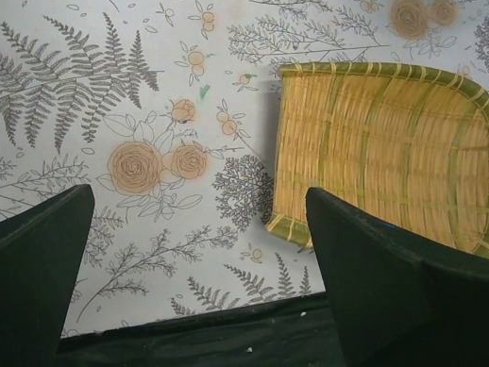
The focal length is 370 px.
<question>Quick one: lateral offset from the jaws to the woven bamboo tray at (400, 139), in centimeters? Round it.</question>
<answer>Right by 17 centimeters</answer>
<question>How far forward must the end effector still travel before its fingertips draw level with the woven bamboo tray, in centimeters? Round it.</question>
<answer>Approx. 13 centimeters</answer>
